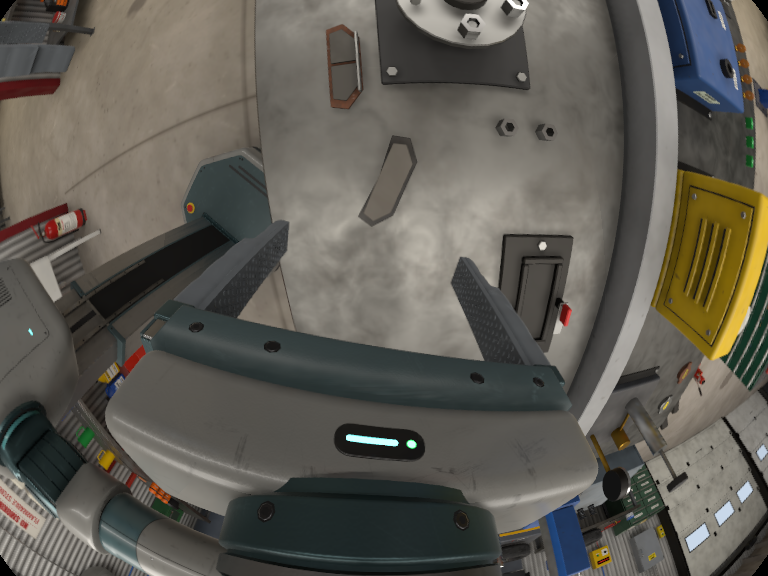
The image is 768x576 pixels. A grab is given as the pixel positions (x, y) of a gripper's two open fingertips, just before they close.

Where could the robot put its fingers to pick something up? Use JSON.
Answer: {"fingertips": [[498, 112], [509, 143]]}

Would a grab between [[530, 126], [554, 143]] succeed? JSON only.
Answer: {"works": true}

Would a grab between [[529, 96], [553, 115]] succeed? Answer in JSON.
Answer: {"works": false, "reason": "misses"}

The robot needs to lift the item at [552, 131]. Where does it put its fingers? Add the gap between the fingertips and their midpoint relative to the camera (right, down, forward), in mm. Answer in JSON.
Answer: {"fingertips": [[540, 117], [546, 147]], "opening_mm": 44, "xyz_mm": [218, -213, 302]}

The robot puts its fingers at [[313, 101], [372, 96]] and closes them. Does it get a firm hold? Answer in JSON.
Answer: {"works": false, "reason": "slips"}

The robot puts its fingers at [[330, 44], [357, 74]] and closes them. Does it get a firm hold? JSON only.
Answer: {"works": false, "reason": "too_narrow"}

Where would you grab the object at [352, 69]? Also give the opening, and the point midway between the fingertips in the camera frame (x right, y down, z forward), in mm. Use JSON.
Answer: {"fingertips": [[316, 69], [373, 59]], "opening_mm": 76, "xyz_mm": [-51, -291, 283]}

